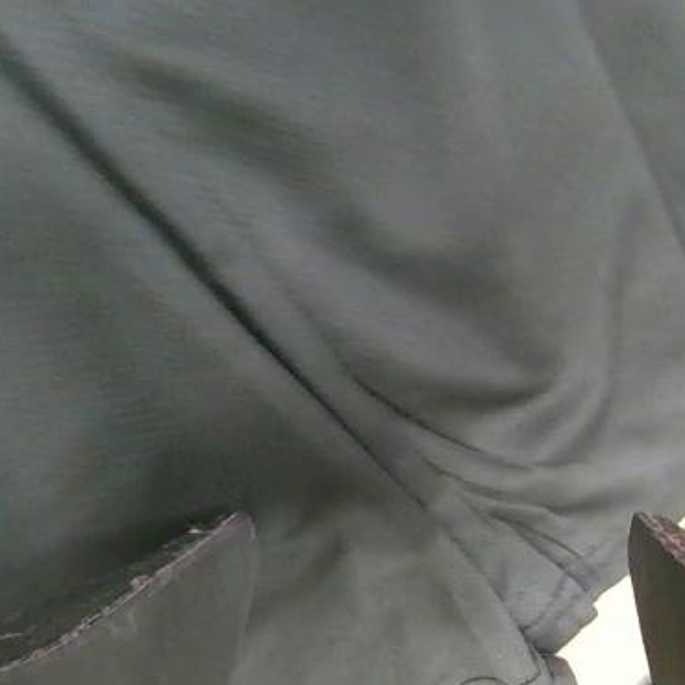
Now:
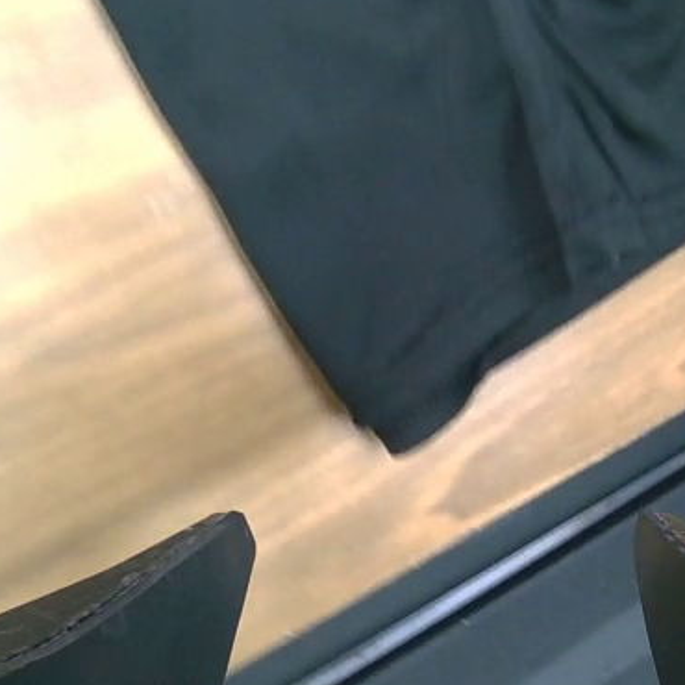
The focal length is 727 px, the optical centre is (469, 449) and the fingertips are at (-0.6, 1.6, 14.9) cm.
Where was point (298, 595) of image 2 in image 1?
out of view
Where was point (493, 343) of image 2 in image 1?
out of view
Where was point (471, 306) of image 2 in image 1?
out of view
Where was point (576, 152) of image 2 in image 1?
[515, 570]
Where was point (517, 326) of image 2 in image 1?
out of view
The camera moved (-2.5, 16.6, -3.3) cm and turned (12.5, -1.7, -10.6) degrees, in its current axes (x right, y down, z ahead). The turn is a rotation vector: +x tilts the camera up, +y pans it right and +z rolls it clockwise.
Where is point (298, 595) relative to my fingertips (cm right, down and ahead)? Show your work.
Match in image 1: out of view, so can't triangulate
Estimated depth ≈ 22.7 cm
Right of the camera = (x - centre x) × depth / focal length = (298 - 469) × 22.7 / 727 = -5.3 cm
Down from the camera = (y - centre y) × depth / focal length = (595 - 449) × 22.7 / 727 = 4.6 cm
From the fingertips = (right, down, depth) - fingertips = (-5.3, 4.6, 22.7) - (-0.6, 1.6, 14.9) = (-4.7, 3.0, 7.8) cm
Between the fingers? no
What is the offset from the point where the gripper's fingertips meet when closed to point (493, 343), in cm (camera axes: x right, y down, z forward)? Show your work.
Match in image 1: out of view, so can't triangulate
Estimated depth ≈ 22.2 cm
Right of the camera = (x - centre x) × depth / focal length = (493 - 469) × 22.2 / 727 = 0.7 cm
Down from the camera = (y - centre y) × depth / focal length = (343 - 449) × 22.2 / 727 = -3.2 cm
From the fingertips = (right, down, depth) - fingertips = (0.7, -3.2, 22.2) - (-0.6, 1.6, 14.9) = (1.3, -4.8, 7.3) cm
Between the fingers? no
